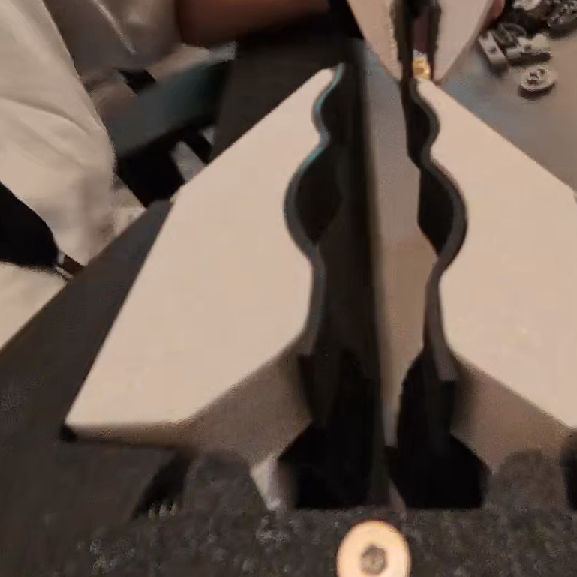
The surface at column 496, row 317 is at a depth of 3.0 inches.
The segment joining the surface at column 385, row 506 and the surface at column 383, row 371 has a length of 2.0 inches.
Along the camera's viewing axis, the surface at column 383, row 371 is 9.8 inches out.
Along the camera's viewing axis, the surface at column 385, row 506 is 8.6 inches out.
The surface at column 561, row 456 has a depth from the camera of 2.6 inches.
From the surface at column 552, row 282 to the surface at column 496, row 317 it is 0.4 inches.
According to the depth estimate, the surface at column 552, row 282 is 3.1 inches from the camera.
